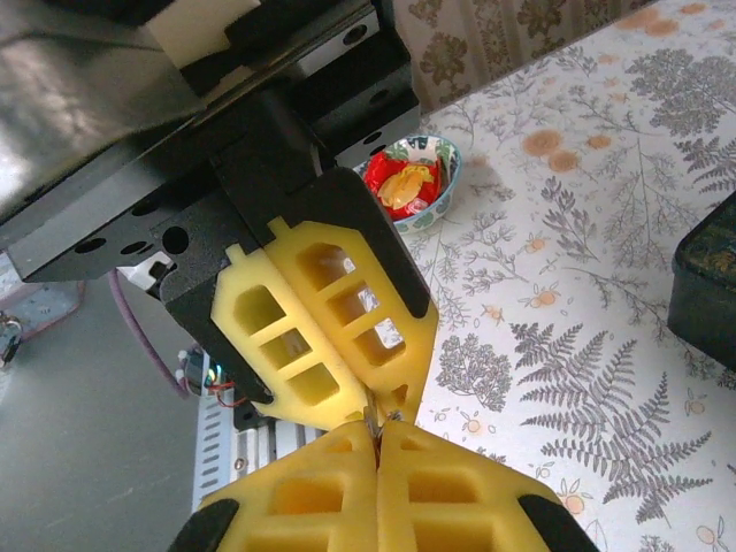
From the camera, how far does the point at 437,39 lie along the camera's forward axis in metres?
0.60

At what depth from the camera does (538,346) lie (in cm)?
35.0

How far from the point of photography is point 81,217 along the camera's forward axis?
0.309 feet

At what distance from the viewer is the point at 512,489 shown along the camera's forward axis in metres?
0.07

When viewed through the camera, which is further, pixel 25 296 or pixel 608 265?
pixel 25 296

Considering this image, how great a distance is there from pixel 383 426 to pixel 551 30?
0.70 metres

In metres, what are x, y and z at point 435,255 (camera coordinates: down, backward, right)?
(-0.020, -0.447, 0.063)

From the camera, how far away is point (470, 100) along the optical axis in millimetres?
573

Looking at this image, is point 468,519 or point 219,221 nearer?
point 468,519

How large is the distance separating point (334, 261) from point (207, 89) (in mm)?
47

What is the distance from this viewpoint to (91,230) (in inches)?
3.72

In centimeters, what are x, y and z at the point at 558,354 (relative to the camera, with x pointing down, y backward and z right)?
(6.0, -34.1, 14.2)

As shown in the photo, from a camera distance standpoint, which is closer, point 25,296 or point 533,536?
point 533,536

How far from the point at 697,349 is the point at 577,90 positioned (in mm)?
327

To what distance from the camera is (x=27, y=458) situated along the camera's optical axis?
20.60 inches

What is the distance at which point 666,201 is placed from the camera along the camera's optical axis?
0.38 m

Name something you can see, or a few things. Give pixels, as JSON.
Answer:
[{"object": "key", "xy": [370, 414]}]

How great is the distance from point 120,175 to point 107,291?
67.0 centimetres
